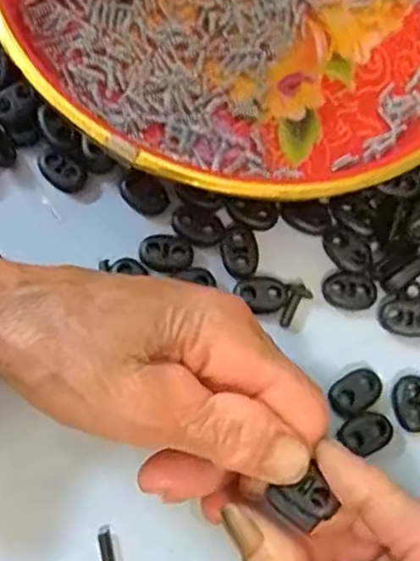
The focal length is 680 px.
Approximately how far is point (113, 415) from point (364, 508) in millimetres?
77

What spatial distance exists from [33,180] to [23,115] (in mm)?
27

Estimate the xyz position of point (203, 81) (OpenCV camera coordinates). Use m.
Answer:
(-0.003, -0.081, 0.281)

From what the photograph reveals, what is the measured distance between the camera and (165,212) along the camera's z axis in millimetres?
283

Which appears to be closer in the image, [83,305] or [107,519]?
[83,305]

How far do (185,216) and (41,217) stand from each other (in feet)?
0.20

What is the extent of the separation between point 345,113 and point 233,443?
159 mm

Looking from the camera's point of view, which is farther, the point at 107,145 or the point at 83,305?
the point at 107,145

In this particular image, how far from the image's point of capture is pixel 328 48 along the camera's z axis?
11.96 inches

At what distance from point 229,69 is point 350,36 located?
62mm

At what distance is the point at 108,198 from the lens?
28.3cm

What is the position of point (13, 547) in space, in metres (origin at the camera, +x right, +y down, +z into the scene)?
(-0.072, 0.097, 0.242)

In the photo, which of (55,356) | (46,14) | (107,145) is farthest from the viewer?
(46,14)

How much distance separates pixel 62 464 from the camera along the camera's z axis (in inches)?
9.94

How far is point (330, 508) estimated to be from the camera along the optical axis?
0.694 ft

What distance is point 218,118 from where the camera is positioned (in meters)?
0.28

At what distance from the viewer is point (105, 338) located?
0.659 ft

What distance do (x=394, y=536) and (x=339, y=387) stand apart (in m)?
0.08

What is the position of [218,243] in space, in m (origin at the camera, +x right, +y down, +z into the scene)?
(0.003, -0.015, 0.284)

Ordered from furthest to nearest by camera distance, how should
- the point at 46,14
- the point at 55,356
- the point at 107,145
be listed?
the point at 46,14 → the point at 107,145 → the point at 55,356

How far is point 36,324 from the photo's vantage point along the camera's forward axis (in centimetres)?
20.3

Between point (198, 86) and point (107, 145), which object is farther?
point (198, 86)

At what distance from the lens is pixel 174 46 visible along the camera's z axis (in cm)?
28.4
